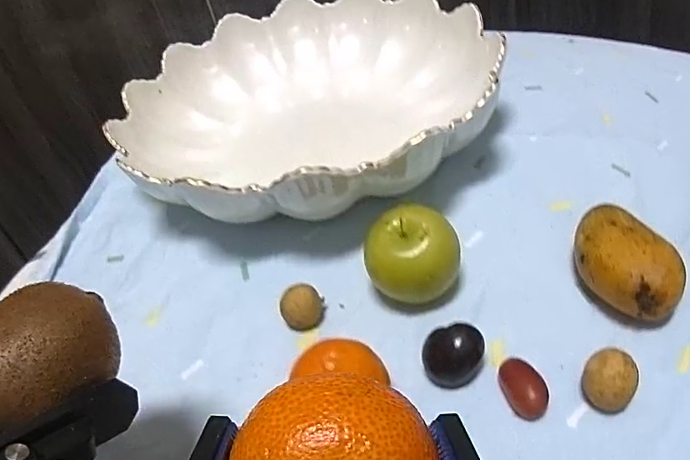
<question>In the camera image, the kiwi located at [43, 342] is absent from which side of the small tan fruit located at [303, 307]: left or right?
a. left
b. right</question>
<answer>b</answer>
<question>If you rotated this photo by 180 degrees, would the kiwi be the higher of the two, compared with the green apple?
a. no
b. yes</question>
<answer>b</answer>
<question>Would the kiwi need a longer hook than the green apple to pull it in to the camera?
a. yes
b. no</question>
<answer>b</answer>
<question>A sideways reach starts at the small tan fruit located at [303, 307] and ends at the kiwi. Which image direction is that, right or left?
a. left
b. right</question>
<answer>a</answer>
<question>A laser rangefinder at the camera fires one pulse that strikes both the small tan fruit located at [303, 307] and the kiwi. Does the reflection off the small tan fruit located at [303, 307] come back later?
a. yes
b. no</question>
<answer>a</answer>
